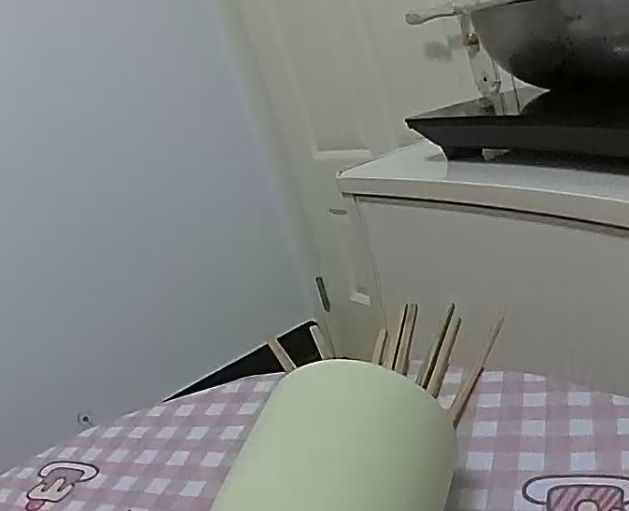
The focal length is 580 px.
Which is the closer of the two, pixel <85, 298> or pixel <282, 310>? Pixel <85, 298>
What is the Euclidean distance between pixel <282, 310> and pixel <188, 289>? 0.31m
what depth is pixel <65, 222> at 1.41m
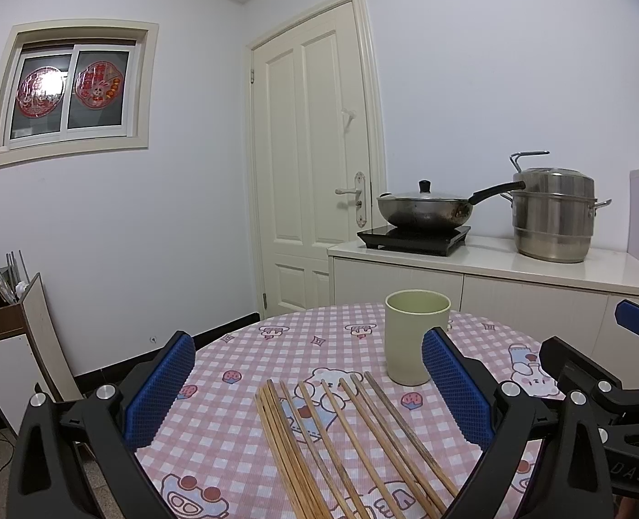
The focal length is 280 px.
Which is the closer of the two, pixel <329, 309> or pixel <282, 376>? Pixel <282, 376>
What is the Euclidean distance between pixel <282, 376> and pixel <329, 309>? 0.23m
what depth is pixel <165, 238> at 1.39m
